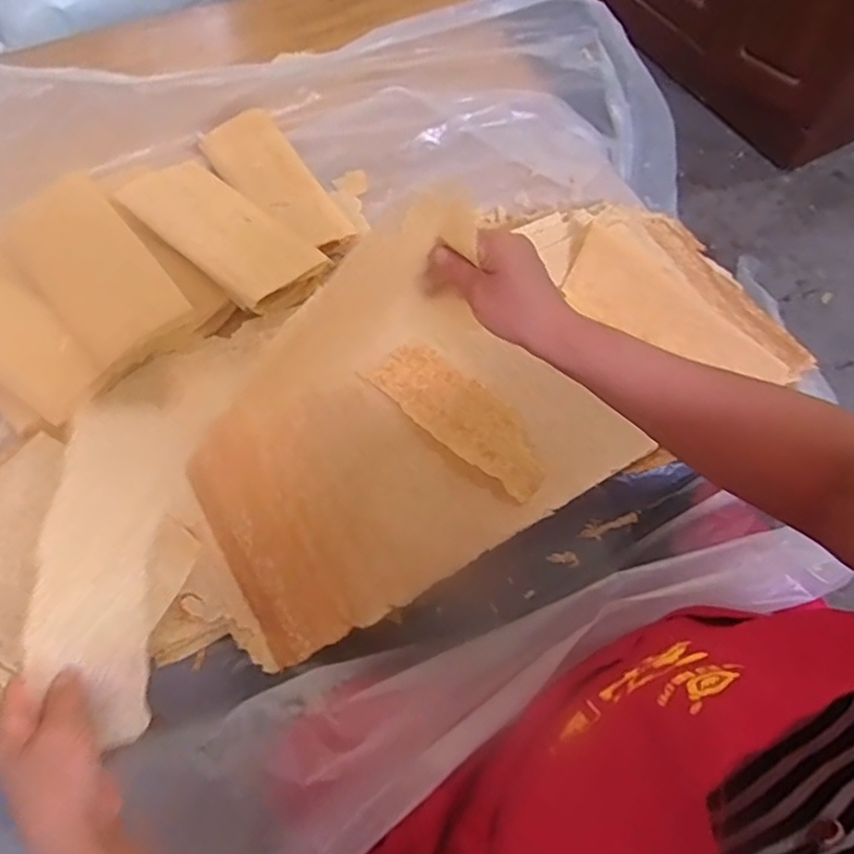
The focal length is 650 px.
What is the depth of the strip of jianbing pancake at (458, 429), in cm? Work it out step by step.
Endpoints: (386, 357), (542, 480)
Actual size ≈ 20.0 cm
Apparent size = √((542 − 386)² + (480 − 357)²) = 199 px
Distance from the camera = focal length × actual size ÷ apparent size = 650 × 20.0 ÷ 199 = 65.3 cm
